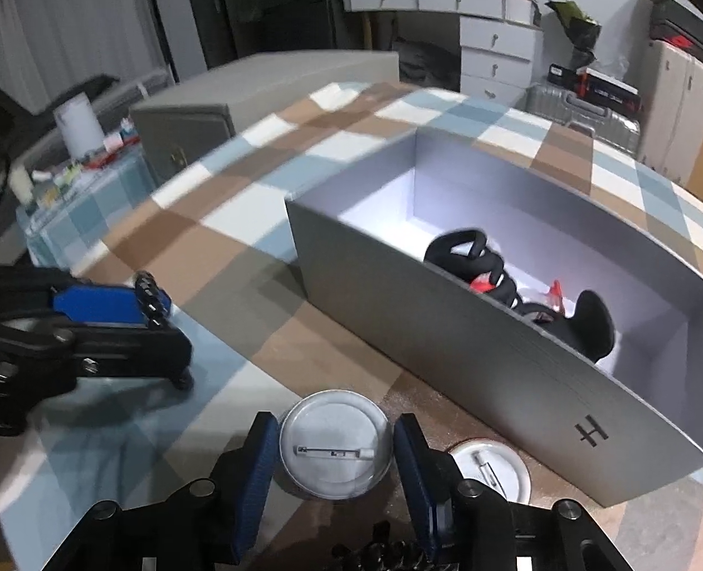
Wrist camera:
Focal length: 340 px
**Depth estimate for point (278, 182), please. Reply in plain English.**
The range from the camera to point (278, 182) is 0.271 m.

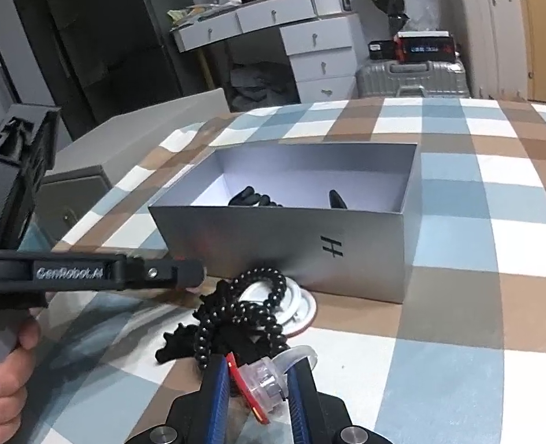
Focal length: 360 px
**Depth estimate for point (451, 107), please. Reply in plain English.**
The range from the camera to point (451, 107) is 0.468 m.

